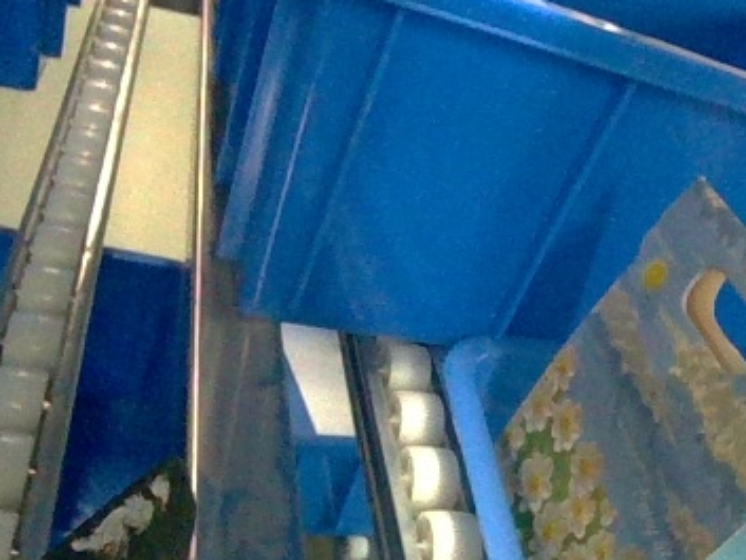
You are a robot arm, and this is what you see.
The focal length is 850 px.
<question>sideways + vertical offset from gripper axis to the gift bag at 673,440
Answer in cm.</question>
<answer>The gripper should go 5.7 centimetres to the right and 11.9 centimetres down.</answer>
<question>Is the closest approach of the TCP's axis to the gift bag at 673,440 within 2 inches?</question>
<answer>Nope.</answer>
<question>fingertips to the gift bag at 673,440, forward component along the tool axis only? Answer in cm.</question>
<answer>14.6 centimetres from the fingertips.</answer>
